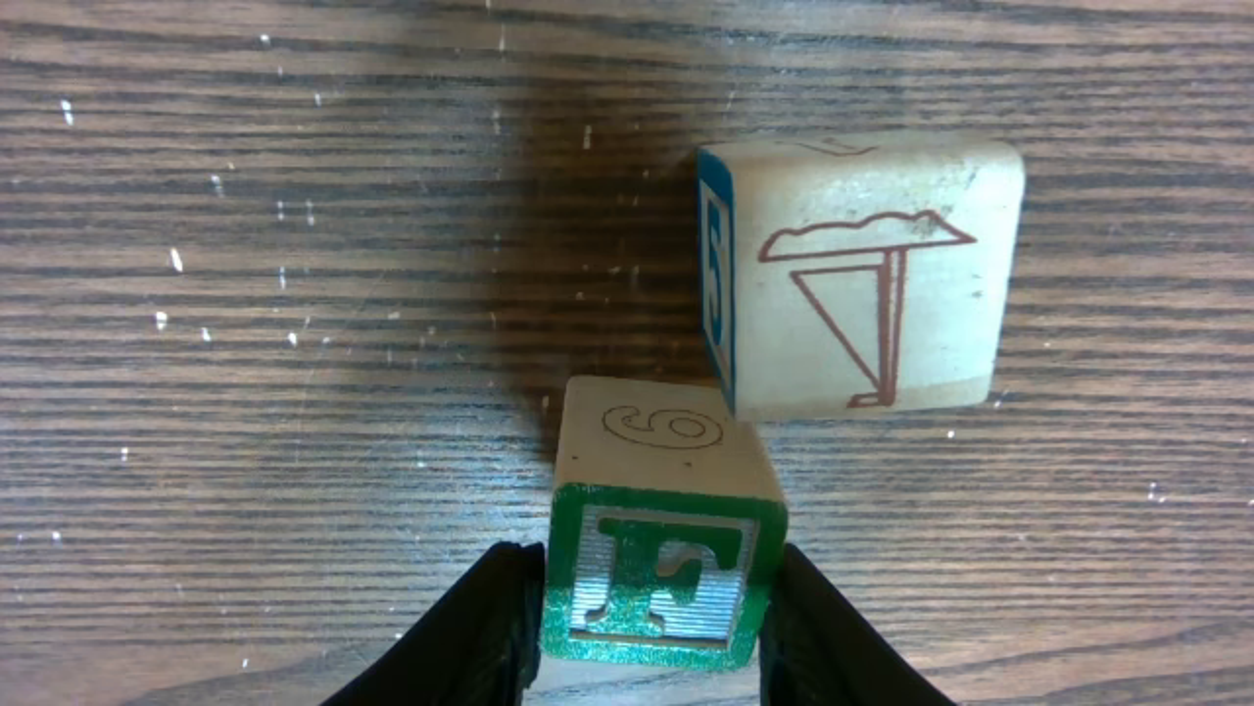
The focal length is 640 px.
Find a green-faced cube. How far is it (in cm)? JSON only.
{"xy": [669, 528], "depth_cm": 8.1}
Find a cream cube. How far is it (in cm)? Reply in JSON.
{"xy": [859, 224], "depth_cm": 6.6}
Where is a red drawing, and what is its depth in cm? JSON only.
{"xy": [794, 244], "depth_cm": 6.7}
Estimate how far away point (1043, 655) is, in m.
0.134
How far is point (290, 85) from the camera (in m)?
0.087
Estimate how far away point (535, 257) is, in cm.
9.7
